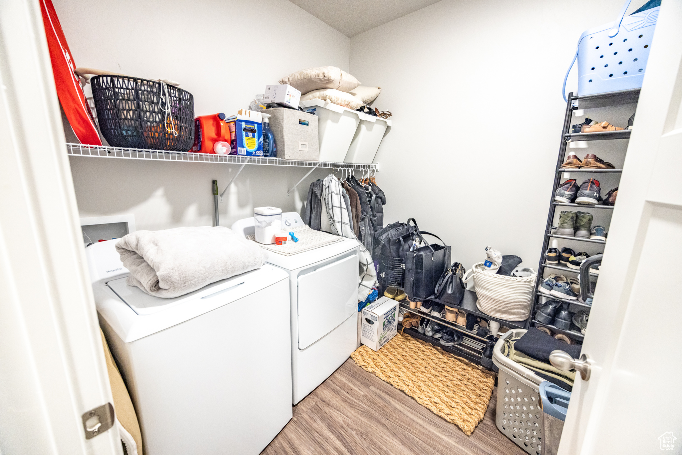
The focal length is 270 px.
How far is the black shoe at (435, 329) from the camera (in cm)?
218.0
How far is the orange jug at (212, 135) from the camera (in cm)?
146.4
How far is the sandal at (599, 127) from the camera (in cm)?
143.1
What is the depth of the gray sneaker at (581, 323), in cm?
161.5
